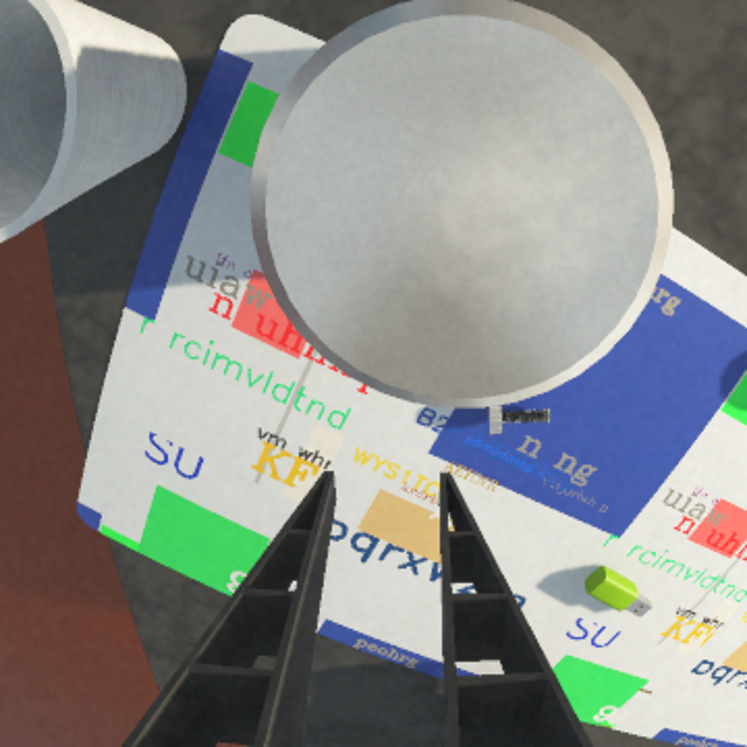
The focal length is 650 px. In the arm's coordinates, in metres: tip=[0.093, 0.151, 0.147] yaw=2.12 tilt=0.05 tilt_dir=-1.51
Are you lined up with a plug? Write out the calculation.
Plug: at (617, 592)
Where the gripper would land: (408, 365)
Error right in the image ≈ 0.091 m
Error up in the image ≈ -0.100 m
Image right, in the arm's axes = (cos(yaw), sin(yaw)) = (cos(2.12), sin(2.12)) = (-0.522, 0.853)
Image up, in the arm's axes = (-sin(yaw), cos(yaw)) = (-0.853, -0.522)
Move = error right * image right + error up * image up = 0.091 * (-0.522, 0.853) + (-0.100) * (-0.853, -0.522) = (0.038, 0.130) m
New position = tip + move = (0.093, 0.151) + (0.038, 0.130) = (0.131, 0.281) m
Length of the move = sqrt(0.038^2 + 0.130^2) = 0.135 m
Lined up (within 0.02 m)? 0.135 >= 0.02, so no
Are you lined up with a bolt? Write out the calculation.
Bolt: at (515, 418)
Where the gripper would land: (408, 365)
Error right in the image ≈ 0.039 m
Error up in the image ≈ -0.016 m
Image right, in the arm's axes = (cos(yaw), sin(yaw)) = (cos(2.12), sin(2.12)) = (-0.522, 0.853)
Image up, in the arm's axes = (-sin(yaw), cos(yaw)) = (-0.853, -0.522)
Move = error right * image right + error up * image up = 0.039 * (-0.522, 0.853) + (-0.016) * (-0.853, -0.522) = (-0.007, 0.042) m
New position = tip + move = (0.093, 0.151) + (-0.007, 0.042) = (0.086, 0.193) m
Length of the move = sqrt((-0.007)^2 + 0.042^2) = 0.043 m
Lined up (within 0.02 m)? 0.043 >= 0.02, so no
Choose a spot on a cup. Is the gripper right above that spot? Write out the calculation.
Cup: at (9, 111)
Where the gripper would land: (408, 365)
Error right in the image ≈ -0.125 m
Error up in the image ≈ 0.102 m
Image right, in the arm's axes = (cos(yaw), sin(yaw)) = (cos(2.12), sin(2.12)) = (-0.522, 0.853)
Image up, in the arm's axes = (-sin(yaw), cos(yaw)) = (-0.853, -0.522)
Move = error right * image right + error up * image up = -0.125 * (-0.522, 0.853) + 0.102 * (-0.853, -0.522) = (-0.022, -0.160) m
New position = tip + move = (0.093, 0.151) + (-0.022, -0.160) = (0.071, -0.009) m
Length of the move = sqrt((-0.022)^2 + (-0.160)^2) = 0.162 m
Lined up (within 0.02 m)? 0.162 >= 0.02, so no
